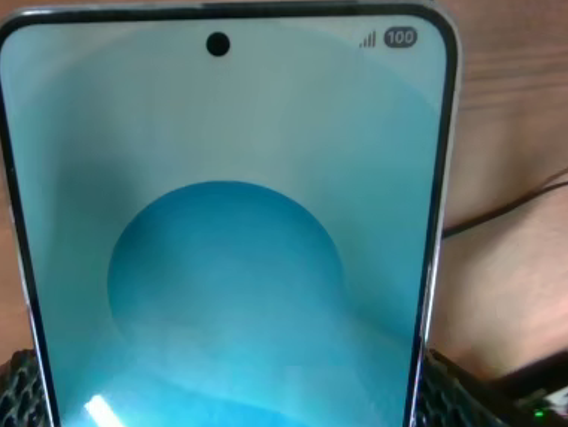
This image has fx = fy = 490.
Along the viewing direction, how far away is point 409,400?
3.8 in
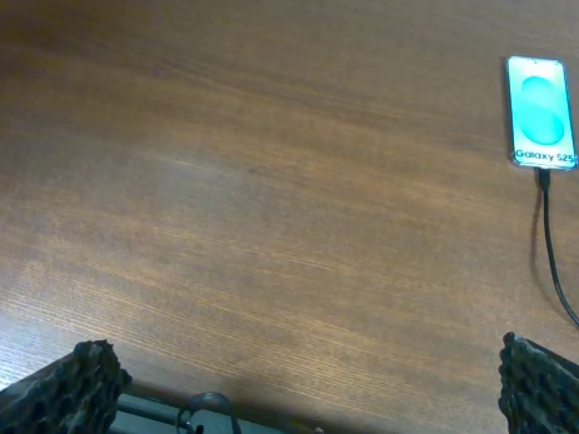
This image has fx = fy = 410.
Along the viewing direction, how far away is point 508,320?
14.9 in
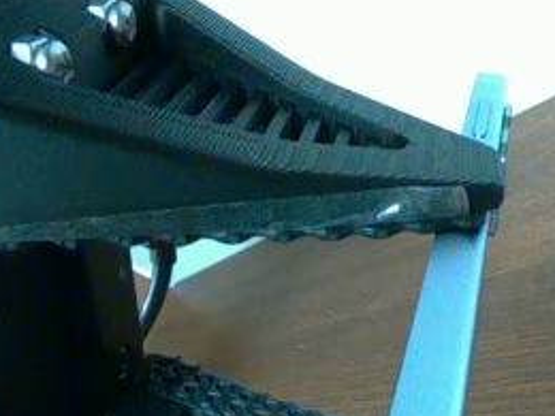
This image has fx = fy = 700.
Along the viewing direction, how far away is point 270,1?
20.4 in
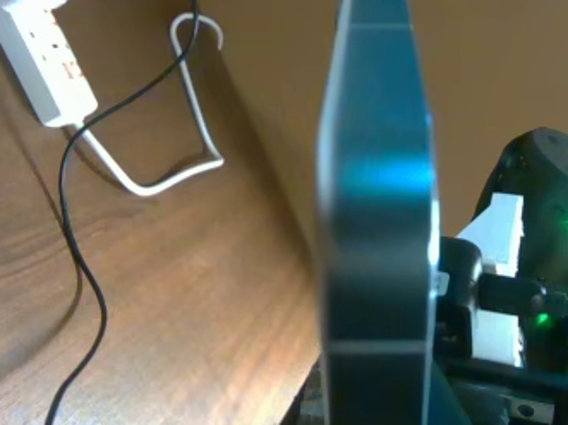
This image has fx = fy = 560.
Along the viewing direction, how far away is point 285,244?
36.7 in
